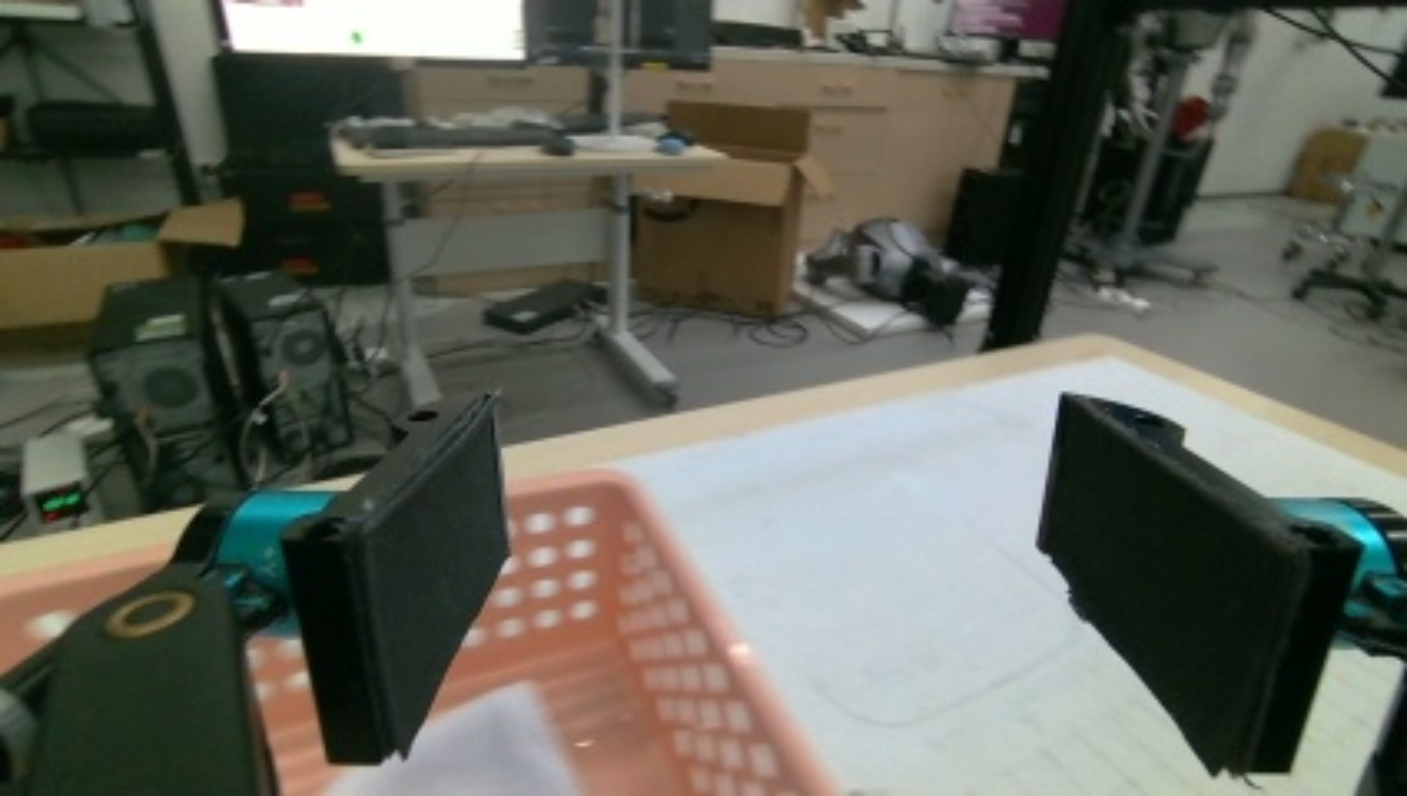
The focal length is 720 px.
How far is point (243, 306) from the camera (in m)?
1.452
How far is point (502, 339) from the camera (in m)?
2.198
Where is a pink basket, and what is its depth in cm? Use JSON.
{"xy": [602, 628], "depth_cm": 31.0}
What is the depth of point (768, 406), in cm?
56.2
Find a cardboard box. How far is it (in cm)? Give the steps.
Pixel: (715, 243)
Opposite edges: (724, 310), (741, 108)
Apparent size = sqrt((741 - 724)^2 + (310 - 108)^2) = 203 px
Actual size ≈ 68.4 cm
Depth = focal length * actual size / apparent size = 720 * 68.4 / 203 = 242.6 cm
